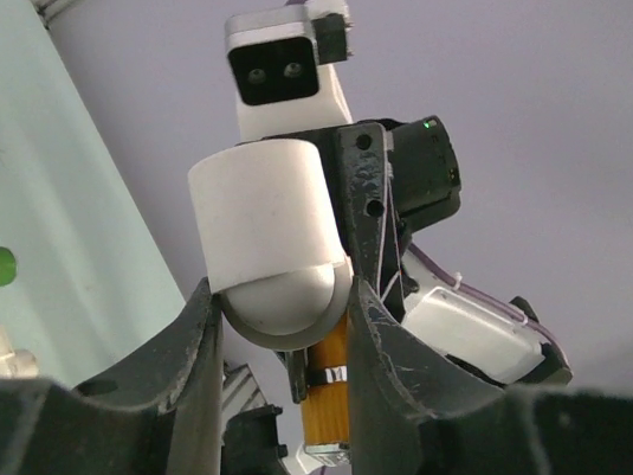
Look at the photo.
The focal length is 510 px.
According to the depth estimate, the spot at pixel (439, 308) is 41 centimeters from the camera.
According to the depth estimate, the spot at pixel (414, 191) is 32 centimeters from the camera.
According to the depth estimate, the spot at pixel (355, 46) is 81 centimeters from the camera.
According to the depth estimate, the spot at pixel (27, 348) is 49 centimeters from the camera.
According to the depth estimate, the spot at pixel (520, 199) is 78 centimeters from the camera.
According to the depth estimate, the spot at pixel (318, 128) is 25 centimeters from the camera.
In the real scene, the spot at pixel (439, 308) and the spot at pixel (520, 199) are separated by 45 centimeters, point to point.
